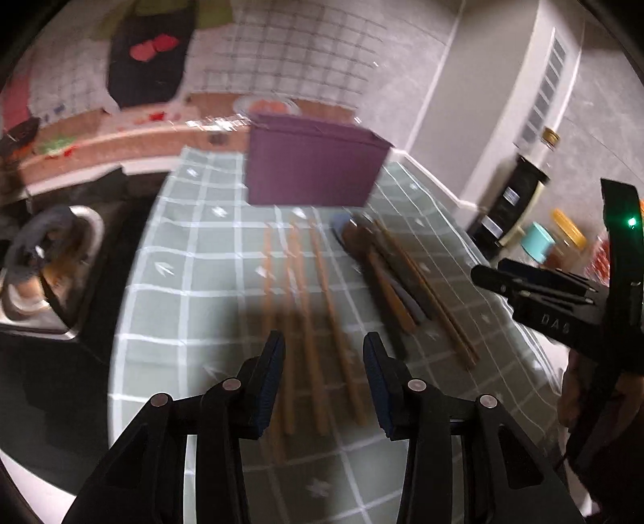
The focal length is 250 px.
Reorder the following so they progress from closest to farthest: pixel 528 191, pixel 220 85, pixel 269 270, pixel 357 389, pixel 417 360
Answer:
pixel 357 389, pixel 417 360, pixel 269 270, pixel 528 191, pixel 220 85

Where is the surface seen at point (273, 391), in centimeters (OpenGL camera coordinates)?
(-1.9, -4.5, -8.5)

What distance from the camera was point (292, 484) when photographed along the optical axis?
11.5 centimetres

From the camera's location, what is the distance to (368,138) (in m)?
0.335

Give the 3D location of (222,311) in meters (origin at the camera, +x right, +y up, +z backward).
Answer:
(-0.083, -0.032, -0.191)

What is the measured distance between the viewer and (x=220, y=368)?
15.8cm

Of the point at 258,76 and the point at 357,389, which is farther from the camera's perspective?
the point at 258,76

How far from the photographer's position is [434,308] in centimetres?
25.3

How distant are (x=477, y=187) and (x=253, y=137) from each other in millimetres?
375

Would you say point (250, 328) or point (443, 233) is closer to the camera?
point (250, 328)

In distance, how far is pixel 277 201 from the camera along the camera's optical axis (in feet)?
0.996

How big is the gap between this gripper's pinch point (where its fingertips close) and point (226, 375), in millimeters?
82

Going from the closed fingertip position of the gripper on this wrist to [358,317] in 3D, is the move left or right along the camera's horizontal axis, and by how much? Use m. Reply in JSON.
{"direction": "right", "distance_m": 0.032}

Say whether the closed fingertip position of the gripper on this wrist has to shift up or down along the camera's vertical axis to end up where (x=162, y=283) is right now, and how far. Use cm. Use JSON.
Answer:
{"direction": "up", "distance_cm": 2.5}

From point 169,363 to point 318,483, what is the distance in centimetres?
13.2

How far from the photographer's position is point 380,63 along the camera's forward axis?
0.329 metres

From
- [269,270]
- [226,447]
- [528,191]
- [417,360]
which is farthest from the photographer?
[528,191]

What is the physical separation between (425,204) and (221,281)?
36.7 cm

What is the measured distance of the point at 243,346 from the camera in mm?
175

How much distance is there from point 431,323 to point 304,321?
13.3 centimetres

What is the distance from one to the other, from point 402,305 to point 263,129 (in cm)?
23.1

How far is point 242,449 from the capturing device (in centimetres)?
12.4

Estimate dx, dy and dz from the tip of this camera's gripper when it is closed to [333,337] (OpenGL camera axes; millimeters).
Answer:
(8, -19, -71)

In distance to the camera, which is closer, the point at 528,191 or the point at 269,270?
the point at 269,270

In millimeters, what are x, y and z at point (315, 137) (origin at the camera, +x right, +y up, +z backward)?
(-8, 152, -250)

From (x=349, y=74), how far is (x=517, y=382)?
1.764ft

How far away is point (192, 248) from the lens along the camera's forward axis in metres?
0.225
